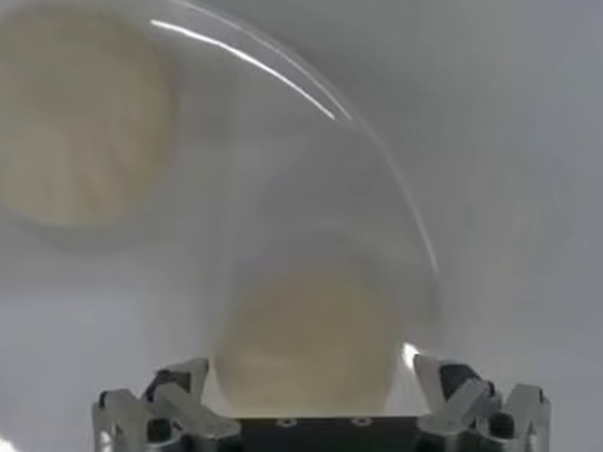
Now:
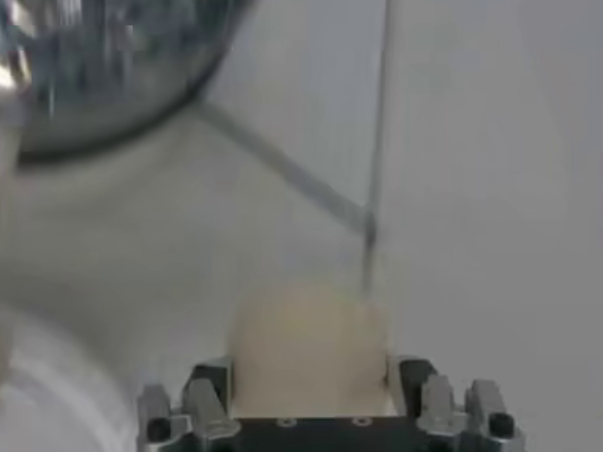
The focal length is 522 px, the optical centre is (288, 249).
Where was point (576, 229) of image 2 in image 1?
out of view
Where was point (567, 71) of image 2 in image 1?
out of view
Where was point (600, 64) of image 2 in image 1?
out of view
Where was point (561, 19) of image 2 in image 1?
out of view
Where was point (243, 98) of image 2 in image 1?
out of view
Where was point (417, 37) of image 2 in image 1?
out of view
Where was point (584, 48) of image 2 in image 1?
out of view
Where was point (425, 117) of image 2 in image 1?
out of view
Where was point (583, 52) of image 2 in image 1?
out of view
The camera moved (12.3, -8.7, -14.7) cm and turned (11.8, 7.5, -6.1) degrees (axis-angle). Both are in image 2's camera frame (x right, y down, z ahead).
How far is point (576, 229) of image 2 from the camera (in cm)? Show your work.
Match in image 1: out of view, so can't triangulate
Depth by eye: about 59.3 cm
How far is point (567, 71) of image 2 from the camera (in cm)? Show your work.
Match in image 1: out of view, so can't triangulate
Depth by eye: about 62.4 cm
